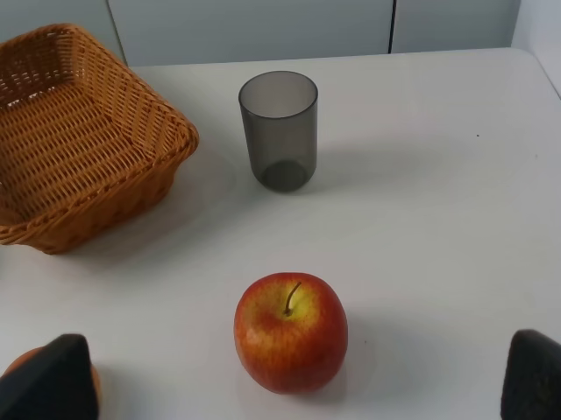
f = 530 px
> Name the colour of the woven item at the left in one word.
Brown
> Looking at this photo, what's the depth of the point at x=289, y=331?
0.34 metres
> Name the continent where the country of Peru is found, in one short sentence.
Peru is in South America.
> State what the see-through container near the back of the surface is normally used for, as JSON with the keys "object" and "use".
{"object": "cup", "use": "holding drinks"}
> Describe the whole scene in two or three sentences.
A brown woven basket, a grey see-through cup and a red apple with a short stem sit on a plain white surface. A round orange object is partly hidden behind a dark gripper finger at the lower left, and another dark finger shows at the right edge. Pale grey panels are visible behind the surface.
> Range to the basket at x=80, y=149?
0.56 metres
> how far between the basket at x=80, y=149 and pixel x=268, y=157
0.22 metres
